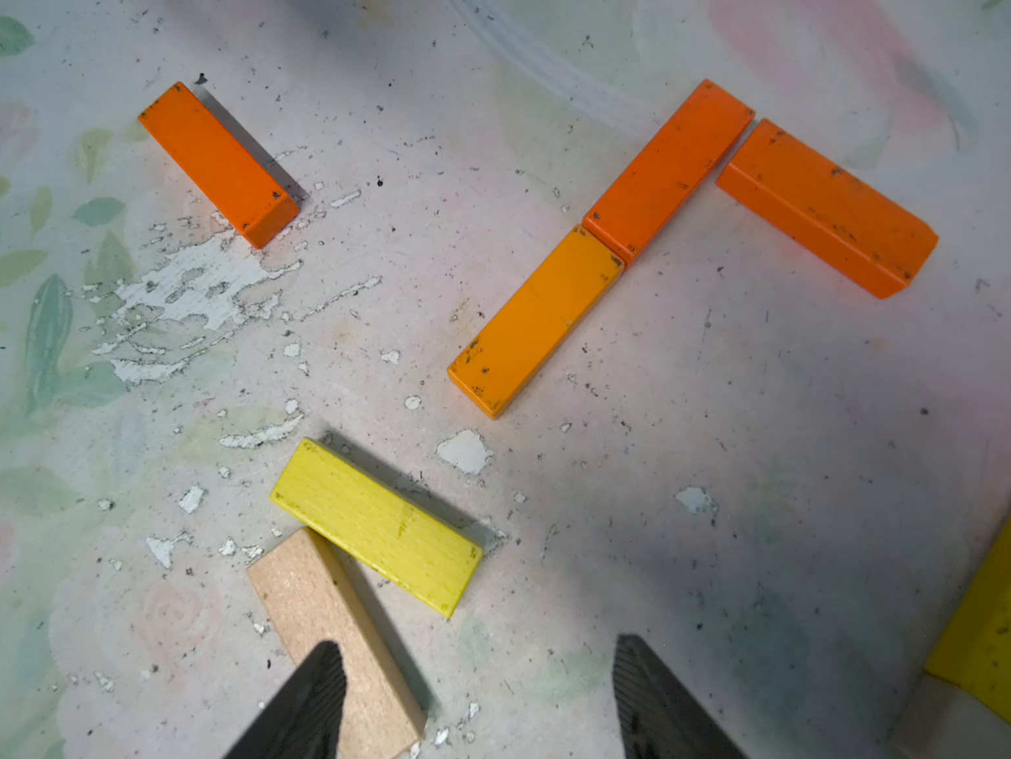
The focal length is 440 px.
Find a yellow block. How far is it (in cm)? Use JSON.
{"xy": [372, 524], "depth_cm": 18.4}
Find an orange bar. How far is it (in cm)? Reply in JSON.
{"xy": [698, 134], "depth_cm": 20.2}
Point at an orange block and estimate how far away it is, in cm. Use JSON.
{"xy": [246, 194], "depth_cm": 21.3}
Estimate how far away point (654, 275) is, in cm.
20.7
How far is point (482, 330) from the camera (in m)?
0.194
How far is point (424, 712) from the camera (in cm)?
18.2
